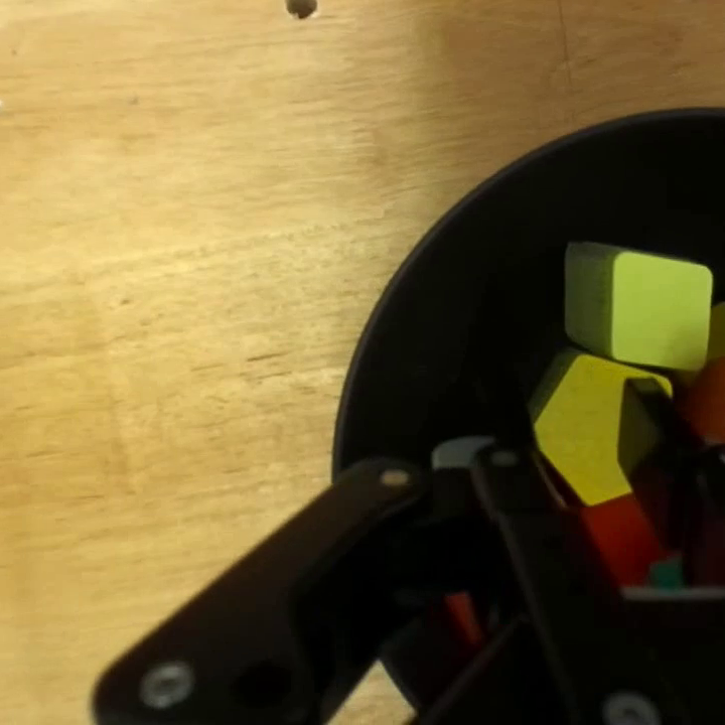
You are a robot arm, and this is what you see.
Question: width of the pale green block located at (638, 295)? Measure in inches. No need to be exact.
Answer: 1 in

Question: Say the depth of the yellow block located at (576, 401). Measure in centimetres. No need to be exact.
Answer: 19 cm

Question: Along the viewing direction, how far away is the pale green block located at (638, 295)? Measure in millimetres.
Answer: 188 mm

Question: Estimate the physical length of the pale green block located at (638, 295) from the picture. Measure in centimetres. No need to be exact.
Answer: 4 cm

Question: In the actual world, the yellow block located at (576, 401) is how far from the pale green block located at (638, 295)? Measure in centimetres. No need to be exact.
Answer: 3 cm

